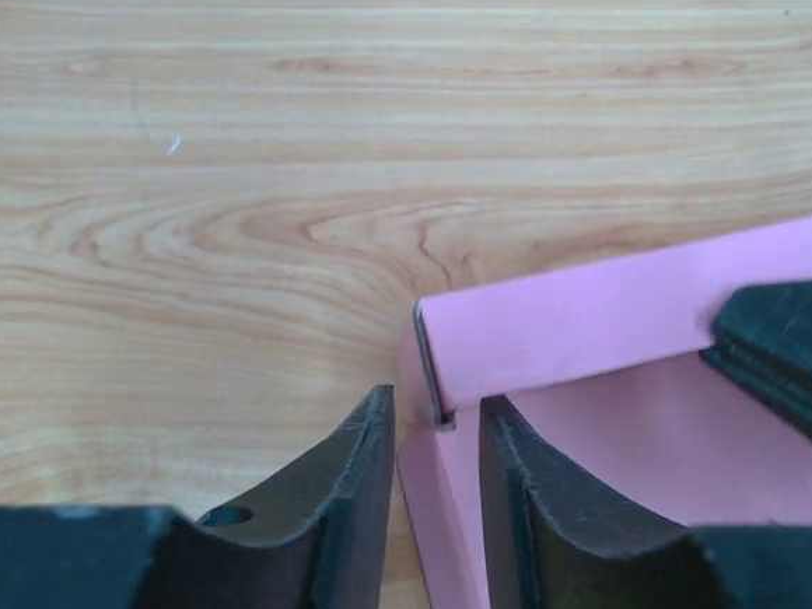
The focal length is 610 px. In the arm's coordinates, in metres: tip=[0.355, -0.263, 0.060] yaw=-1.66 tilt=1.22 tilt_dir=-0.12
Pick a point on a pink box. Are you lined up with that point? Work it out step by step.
Pink box: pixel (580, 338)
Spot straight below the gripper: (434, 399)
Gap right in the picture ≈ 0.028 m
Gap up in the picture ≈ 0.006 m
Picture right, in the arm's axes = (cos(yaw), sin(yaw)) = (cos(-1.66), sin(-1.66)) = (-0.089, -0.996)
Picture up, in the arm's axes = (-sin(yaw), cos(yaw)) = (0.996, -0.089)
Move = gap right × picture right + gap up × picture up = 0.028 × (-0.089, -0.996) + 0.006 × (0.996, -0.089) = (0.003, -0.028) m
New position = tip + move = (0.355, -0.263) + (0.003, -0.028) = (0.358, -0.291) m
Length of the move = √(0.003² + (-0.028)²) = 0.028 m
Lined up (within 0.02 m)? 0.028 ≥ 0.02, so no
